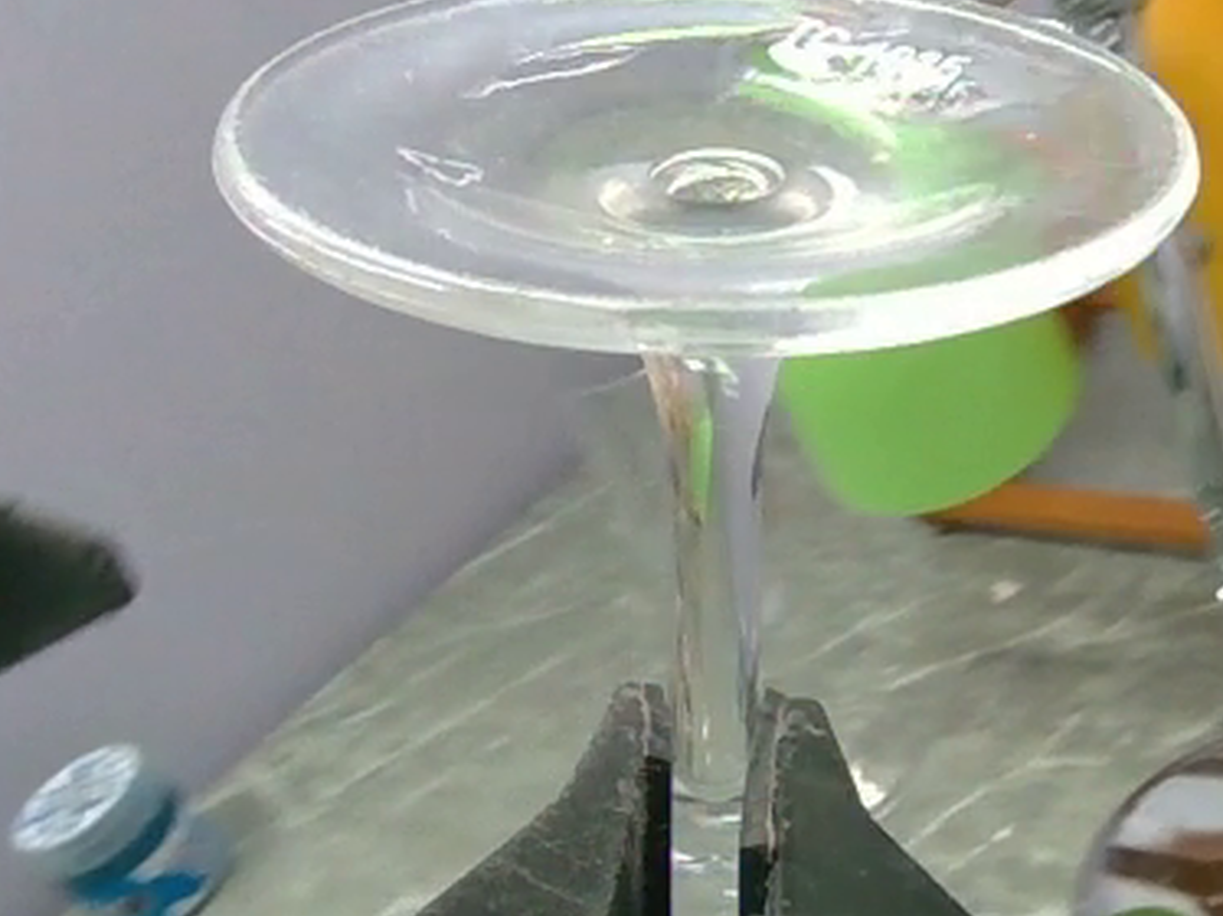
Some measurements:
Seen from the camera, the small blue-capped jar lies at a depth of 624mm.
A ruler laid along the small blue-capped jar would read about 89mm.
